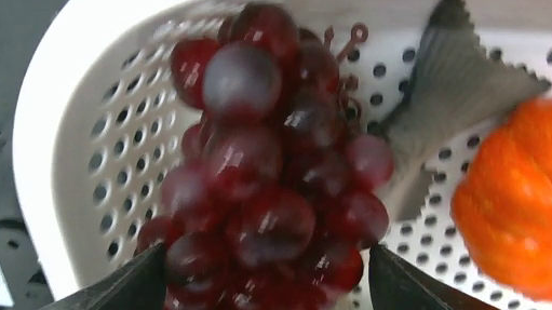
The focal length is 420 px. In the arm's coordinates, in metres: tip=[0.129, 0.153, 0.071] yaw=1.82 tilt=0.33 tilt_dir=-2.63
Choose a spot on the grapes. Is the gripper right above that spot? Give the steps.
Grapes: at (265, 230)
Spot straight below the gripper: (266, 257)
Offset right in the image: about 0.002 m
Offset up in the image: about 0.029 m
Image right, in the arm's axes = (cos(yaw), sin(yaw)) = (cos(1.82), sin(1.82)) = (-0.247, 0.969)
Image up, in the arm's axes = (-sin(yaw), cos(yaw)) = (-0.969, -0.247)
Move = offset right * image right + offset up * image up = 0.002 * (-0.247, 0.969) + 0.029 * (-0.969, -0.247) = (-0.029, -0.005) m
Goal = tip + move = (0.129, 0.153) + (-0.029, -0.005) = (0.100, 0.148) m
Distance to move = sqrt((-0.029)^2 + (-0.005)^2) = 0.029 m
Lined up (within 0.02 m)? 0.029 >= 0.02, so no
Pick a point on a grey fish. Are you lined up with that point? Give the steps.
Grey fish: at (447, 89)
Spot straight below the gripper: (266, 257)
Offset right in the image: about 0.065 m
Offset up in the image: about 0.048 m
Image right, in the arm's axes = (cos(yaw), sin(yaw)) = (cos(1.82), sin(1.82)) = (-0.247, 0.969)
Image up, in the arm's axes = (-sin(yaw), cos(yaw)) = (-0.969, -0.247)
Move = offset right * image right + offset up * image up = 0.065 * (-0.247, 0.969) + 0.048 * (-0.969, -0.247) = (-0.063, 0.051) m
Goal = tip + move = (0.129, 0.153) + (-0.063, 0.051) = (0.066, 0.204) m
Distance to move = sqrt((-0.063)^2 + 0.051^2) = 0.081 m
Lined up (within 0.02 m)? 0.081 >= 0.02, so no
